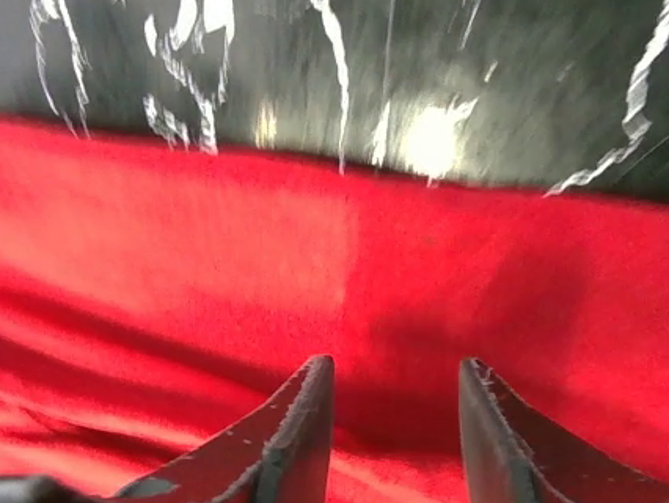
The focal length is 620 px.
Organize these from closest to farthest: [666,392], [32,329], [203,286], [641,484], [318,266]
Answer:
1. [641,484]
2. [666,392]
3. [318,266]
4. [203,286]
5. [32,329]

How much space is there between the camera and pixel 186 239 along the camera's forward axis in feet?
0.586

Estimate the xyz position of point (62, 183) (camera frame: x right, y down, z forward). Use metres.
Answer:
(-0.080, -0.020, 0.193)

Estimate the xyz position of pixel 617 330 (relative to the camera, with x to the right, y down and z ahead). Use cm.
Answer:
(6.3, 1.8, 13.1)

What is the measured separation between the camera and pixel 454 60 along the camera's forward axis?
13.7 centimetres

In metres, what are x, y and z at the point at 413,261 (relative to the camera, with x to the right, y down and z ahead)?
(0.019, 0.003, 0.149)

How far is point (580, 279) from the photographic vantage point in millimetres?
132

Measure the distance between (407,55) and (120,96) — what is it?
0.091 metres

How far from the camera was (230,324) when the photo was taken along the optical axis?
18.2cm

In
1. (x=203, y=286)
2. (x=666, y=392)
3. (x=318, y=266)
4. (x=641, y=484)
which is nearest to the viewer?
(x=641, y=484)

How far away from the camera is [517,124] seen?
13.4 cm

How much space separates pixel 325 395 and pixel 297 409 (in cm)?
1.9

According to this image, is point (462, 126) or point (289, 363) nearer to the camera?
point (462, 126)

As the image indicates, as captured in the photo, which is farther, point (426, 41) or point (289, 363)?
point (289, 363)

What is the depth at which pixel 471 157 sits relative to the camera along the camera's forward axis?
14.1 centimetres

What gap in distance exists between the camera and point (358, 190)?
0.495ft

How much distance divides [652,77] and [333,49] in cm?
7.2

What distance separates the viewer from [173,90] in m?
0.178

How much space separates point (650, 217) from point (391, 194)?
0.191 ft

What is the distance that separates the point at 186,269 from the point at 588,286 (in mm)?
111

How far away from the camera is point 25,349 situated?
0.717 ft

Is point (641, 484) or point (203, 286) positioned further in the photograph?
point (203, 286)

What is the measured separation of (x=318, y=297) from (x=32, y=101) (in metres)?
0.116
